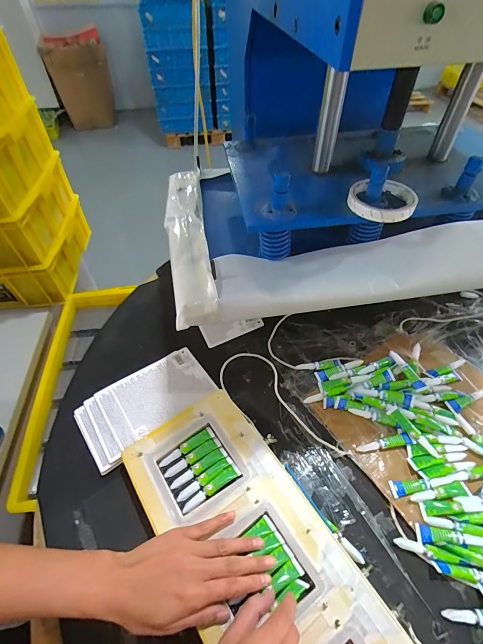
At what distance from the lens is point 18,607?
0.929 feet

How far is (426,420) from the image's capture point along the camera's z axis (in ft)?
1.510

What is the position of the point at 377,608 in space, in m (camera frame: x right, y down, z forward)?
(0.142, 0.299, 0.331)

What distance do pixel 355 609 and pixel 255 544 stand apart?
116mm

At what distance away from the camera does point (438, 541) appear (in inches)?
15.09

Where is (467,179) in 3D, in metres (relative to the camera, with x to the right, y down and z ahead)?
(0.319, -0.201, 0.448)

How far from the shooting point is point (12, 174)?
0.731 metres

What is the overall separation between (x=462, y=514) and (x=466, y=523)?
1.0 centimetres

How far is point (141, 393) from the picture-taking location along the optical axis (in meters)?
0.516

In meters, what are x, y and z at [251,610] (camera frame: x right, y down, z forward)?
(0.010, 0.281, 0.309)

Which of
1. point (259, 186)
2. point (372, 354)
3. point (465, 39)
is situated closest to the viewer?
point (465, 39)

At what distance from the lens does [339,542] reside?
14.67 inches

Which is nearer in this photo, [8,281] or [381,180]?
[381,180]

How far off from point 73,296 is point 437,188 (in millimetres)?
911

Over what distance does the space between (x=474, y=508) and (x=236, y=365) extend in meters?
0.371

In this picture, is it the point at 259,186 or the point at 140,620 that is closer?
the point at 140,620

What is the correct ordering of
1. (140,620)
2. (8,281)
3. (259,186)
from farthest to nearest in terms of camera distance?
(8,281)
(259,186)
(140,620)

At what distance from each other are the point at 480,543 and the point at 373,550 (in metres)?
0.124

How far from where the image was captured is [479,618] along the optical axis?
1.120ft

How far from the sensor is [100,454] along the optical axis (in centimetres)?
45.9

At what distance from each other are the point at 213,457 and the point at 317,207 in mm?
381

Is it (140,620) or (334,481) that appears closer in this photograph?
(140,620)

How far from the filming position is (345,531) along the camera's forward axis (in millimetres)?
403
